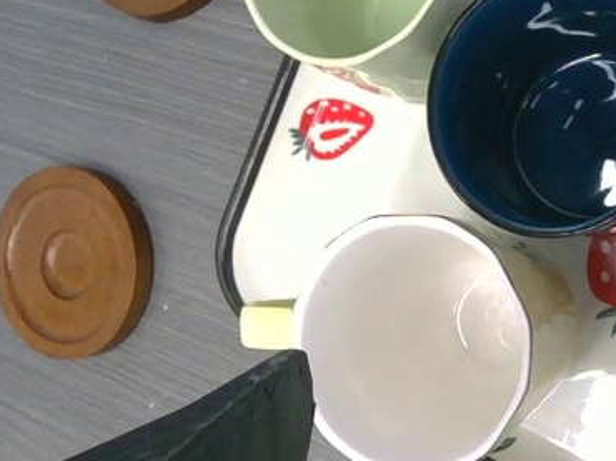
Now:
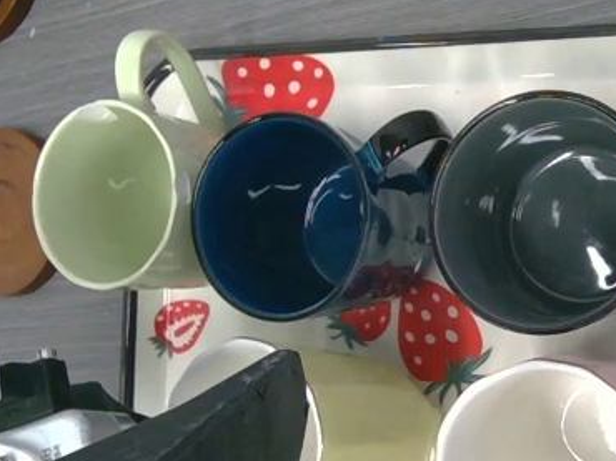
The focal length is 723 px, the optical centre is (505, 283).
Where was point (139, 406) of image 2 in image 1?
[252, 204]
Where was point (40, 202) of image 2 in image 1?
out of view
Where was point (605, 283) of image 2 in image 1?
out of view
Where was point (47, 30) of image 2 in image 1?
out of view
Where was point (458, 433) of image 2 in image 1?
out of view
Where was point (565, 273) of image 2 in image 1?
out of view
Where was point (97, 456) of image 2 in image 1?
on the gripper
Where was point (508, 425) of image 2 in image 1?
out of view
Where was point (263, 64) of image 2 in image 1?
out of view
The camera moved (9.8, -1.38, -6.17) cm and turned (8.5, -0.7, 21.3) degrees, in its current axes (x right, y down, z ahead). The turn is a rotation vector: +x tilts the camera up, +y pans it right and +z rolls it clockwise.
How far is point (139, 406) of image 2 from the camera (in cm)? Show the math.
Same point in image 1: (252, 204)
Lens distortion: small
With the camera's turn undone = (252, 204) rotated by (-8.5, 0.7, -21.3) degrees = (269, 405)
Disparity in x = 269 − 139 = 130 px
Pixels from centre = 269 − 505 = -236 px
Depth = (focal length × move right − pixels from centre × move ahead) ÷ disparity = (723 × 9.8 − (-236) × (-6.17)) ÷ 130 = (7085.4 − 1456.12) ÷ 130 = 5629.28 ÷ 130 = 43.3 cm
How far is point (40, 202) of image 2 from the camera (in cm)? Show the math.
Same point in image 1: out of view, so can't triangulate
Depth ≈ 34.3 cm
